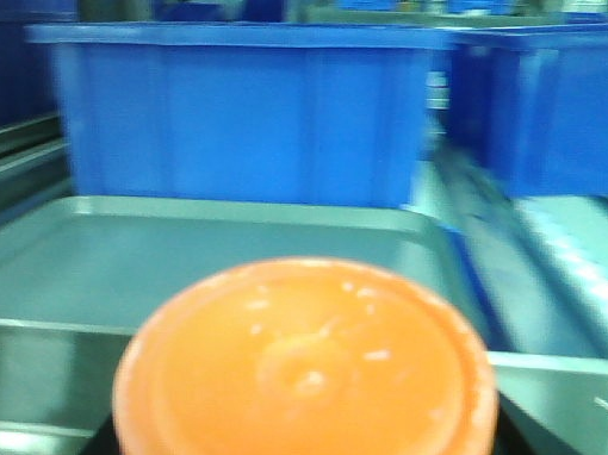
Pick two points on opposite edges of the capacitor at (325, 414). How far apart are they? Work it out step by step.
Real span ≈ 5.2 cm
Endpoints: (113, 414), (497, 414)
Span in pixels = 497 - 113 = 384 px
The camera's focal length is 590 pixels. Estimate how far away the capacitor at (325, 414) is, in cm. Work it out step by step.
Depth = focal length × real span / span in pixels = 590 × 5.2 / 384 = 8.0 cm
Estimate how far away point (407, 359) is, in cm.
8.3
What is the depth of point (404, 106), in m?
0.485
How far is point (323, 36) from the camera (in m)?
0.458
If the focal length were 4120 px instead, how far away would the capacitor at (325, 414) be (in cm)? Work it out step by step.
Depth = focal length × real span / span in pixels = 4120 × 5.2 / 384 = 55.8 cm
